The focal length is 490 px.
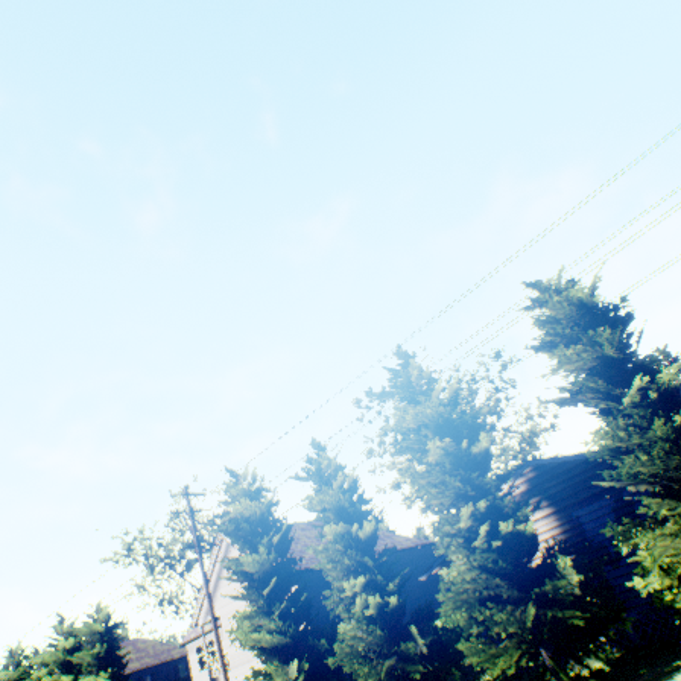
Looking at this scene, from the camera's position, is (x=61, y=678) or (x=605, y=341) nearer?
(x=605, y=341)

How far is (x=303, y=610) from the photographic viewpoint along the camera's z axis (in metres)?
20.6

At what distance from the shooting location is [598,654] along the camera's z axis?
1231 centimetres

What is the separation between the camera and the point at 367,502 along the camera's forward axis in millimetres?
20405

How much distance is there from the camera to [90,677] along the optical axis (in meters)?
28.3

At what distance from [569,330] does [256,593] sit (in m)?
16.5

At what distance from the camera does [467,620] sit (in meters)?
14.7

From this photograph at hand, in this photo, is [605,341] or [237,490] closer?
[605,341]

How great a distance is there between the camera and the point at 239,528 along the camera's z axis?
73.0 ft

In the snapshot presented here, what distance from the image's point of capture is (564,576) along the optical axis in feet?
45.0

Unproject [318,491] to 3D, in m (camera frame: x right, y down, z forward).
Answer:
(-0.98, 6.69, 20.61)

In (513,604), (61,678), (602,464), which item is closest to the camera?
(513,604)

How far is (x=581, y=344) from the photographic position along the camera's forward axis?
1525cm

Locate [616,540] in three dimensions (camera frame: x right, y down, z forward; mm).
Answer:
(7285, 5401, 13036)

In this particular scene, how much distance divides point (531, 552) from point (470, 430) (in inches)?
164

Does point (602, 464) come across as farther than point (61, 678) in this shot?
No

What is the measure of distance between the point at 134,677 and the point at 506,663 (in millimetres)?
63062

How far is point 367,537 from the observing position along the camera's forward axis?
1823 cm

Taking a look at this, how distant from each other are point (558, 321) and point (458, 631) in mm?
19082

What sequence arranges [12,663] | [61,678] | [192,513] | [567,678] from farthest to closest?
1. [12,663]
2. [61,678]
3. [192,513]
4. [567,678]

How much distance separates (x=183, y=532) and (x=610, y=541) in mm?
49165

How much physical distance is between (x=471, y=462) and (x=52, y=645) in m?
35.2

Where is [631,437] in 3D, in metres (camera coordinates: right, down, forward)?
(7.41, 2.57, 12.80)
